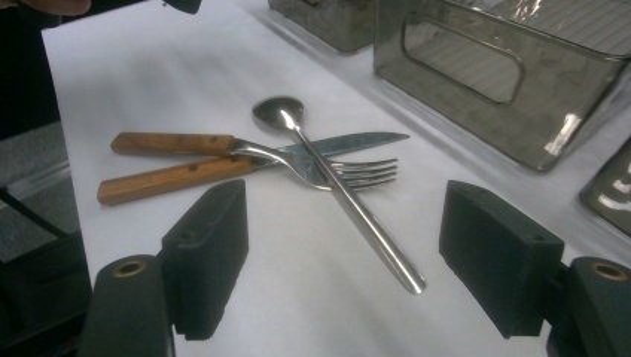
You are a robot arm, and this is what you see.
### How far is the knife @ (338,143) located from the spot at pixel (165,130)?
134 mm

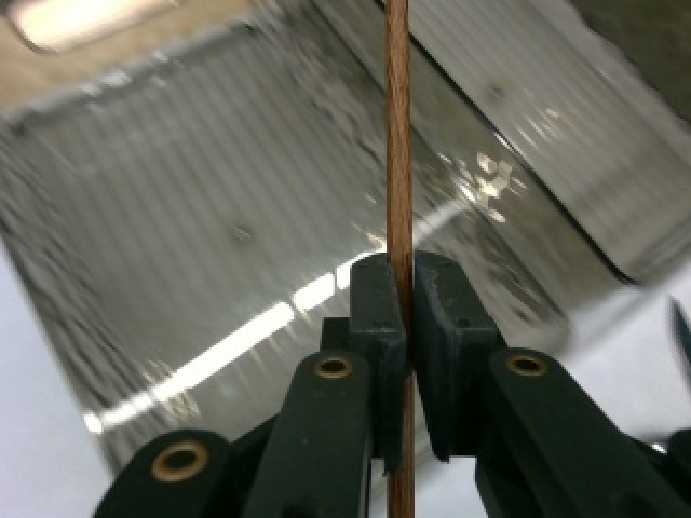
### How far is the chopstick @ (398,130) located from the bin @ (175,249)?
180 mm

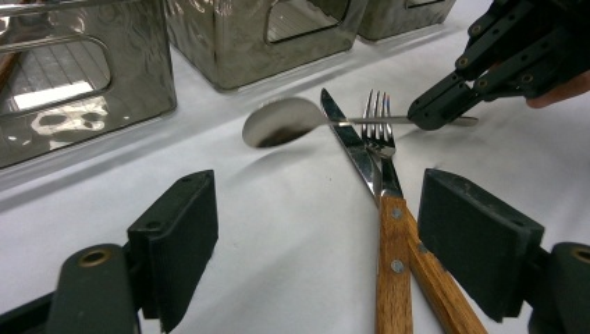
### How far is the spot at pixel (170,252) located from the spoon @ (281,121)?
121 mm

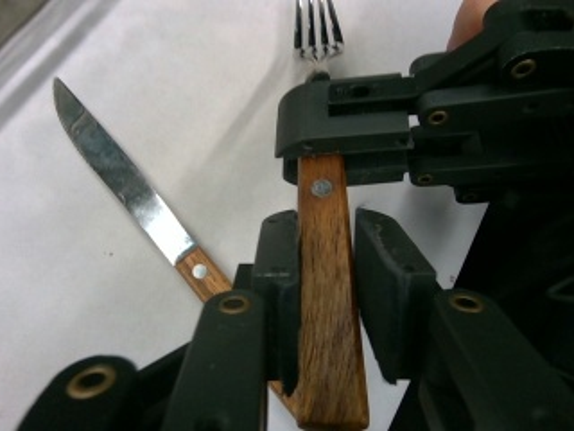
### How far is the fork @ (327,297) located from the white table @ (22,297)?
140 mm

